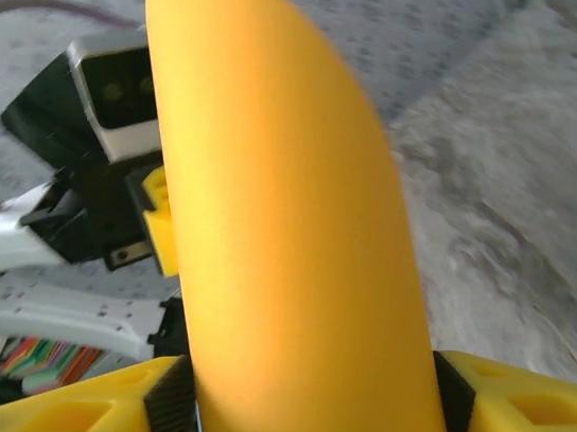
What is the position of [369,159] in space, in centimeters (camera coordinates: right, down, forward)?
(1.6, -1.1, 8.1)

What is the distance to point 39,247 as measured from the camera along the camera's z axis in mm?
354

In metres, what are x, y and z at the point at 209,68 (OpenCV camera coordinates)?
(-0.015, -0.029, 0.081)

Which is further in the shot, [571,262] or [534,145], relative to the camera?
[534,145]

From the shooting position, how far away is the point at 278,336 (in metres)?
0.072

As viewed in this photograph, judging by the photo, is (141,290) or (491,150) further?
(141,290)

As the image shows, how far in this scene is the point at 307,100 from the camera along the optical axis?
0.078 metres

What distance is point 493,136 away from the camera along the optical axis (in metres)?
0.562

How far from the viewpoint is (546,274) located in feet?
1.309

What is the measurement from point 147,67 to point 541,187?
0.445m

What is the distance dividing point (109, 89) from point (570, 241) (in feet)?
1.415

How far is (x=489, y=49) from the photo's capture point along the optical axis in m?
0.697

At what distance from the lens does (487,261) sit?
1.476ft

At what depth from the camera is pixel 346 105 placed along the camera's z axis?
0.267 ft

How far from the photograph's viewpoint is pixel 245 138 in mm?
77

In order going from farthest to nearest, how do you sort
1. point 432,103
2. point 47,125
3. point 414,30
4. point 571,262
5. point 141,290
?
point 141,290 → point 414,30 → point 432,103 → point 571,262 → point 47,125

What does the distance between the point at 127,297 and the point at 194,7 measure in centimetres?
82.9

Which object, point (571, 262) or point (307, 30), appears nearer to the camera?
point (307, 30)

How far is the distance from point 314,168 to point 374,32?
0.749m

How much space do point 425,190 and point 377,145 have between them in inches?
20.81

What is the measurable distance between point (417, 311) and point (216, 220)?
43mm

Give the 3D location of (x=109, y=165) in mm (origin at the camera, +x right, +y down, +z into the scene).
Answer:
(-97, -27, 227)

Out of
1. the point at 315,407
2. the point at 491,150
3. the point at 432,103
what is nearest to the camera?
the point at 315,407
